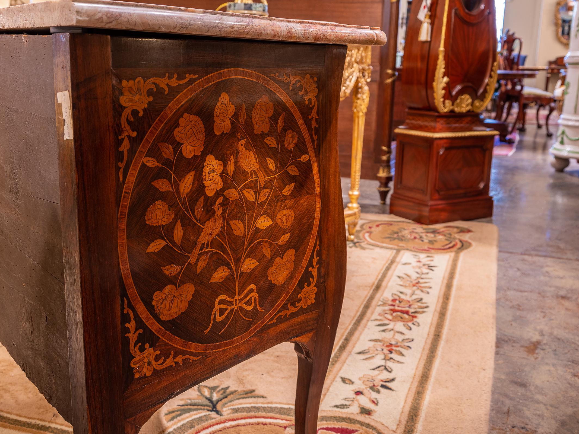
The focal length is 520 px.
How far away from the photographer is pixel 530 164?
586 centimetres

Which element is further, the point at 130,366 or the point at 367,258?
the point at 367,258

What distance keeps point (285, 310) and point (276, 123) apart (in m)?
0.36

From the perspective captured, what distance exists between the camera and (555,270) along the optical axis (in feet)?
8.86

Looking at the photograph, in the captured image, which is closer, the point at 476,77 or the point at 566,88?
the point at 476,77

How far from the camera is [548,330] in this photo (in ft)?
6.74

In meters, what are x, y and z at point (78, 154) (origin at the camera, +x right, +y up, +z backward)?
(-0.26, 0.08, -0.65)

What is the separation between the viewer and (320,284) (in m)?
1.07

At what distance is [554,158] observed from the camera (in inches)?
215

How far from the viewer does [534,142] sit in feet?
25.5

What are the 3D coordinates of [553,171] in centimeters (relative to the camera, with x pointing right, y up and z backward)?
(275, 48, -549)

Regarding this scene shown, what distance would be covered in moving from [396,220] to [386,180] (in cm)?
43

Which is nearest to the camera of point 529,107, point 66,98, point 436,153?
point 66,98

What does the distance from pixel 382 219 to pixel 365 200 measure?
0.55m

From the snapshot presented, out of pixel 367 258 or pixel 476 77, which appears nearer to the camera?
pixel 367 258

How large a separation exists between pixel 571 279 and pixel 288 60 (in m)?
2.27

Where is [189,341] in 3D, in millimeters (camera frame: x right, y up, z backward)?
(-160, -201, -844)

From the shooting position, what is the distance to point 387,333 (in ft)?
6.51

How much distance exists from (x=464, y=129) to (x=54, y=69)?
3154mm

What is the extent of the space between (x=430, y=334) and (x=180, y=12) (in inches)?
64.5

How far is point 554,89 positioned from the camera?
43.7 ft

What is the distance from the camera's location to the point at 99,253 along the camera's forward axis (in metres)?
0.69

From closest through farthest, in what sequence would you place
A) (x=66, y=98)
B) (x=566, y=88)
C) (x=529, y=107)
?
(x=66, y=98) → (x=566, y=88) → (x=529, y=107)
